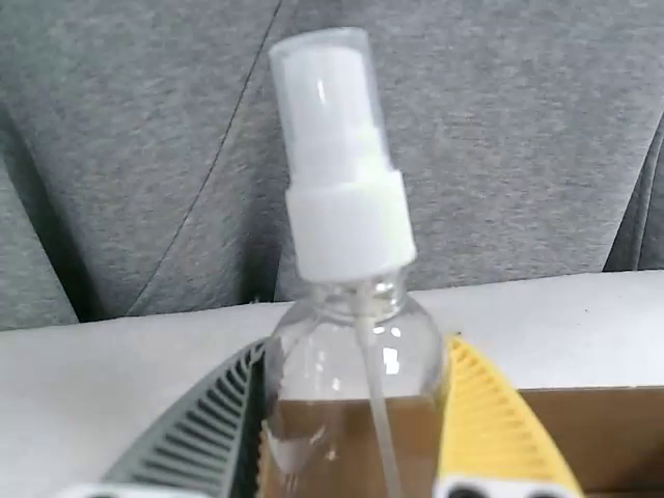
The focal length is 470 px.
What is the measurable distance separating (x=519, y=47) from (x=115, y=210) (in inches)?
9.04

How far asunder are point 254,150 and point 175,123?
41 millimetres

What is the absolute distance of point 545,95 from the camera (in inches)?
9.74

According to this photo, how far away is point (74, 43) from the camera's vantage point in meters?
0.21

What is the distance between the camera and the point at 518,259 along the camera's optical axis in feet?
0.99

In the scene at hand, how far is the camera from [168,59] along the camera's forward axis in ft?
0.73

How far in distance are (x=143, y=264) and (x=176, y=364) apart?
0.07 meters

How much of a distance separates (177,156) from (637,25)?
24.0 cm

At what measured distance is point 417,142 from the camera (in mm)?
254

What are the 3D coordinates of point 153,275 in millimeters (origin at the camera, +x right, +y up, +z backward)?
(-108, -16, -280)

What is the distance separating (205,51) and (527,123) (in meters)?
0.17

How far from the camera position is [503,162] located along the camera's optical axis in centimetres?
26.5

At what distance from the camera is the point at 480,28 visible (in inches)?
8.82

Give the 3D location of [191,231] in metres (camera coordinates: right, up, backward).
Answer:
(-0.083, 0.010, -0.271)

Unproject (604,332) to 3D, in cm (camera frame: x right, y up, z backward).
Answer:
(14.5, -4.5, -25.2)

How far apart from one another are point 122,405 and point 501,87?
24.4 cm

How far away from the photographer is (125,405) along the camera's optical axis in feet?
0.72

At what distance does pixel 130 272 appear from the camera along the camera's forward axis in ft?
0.92
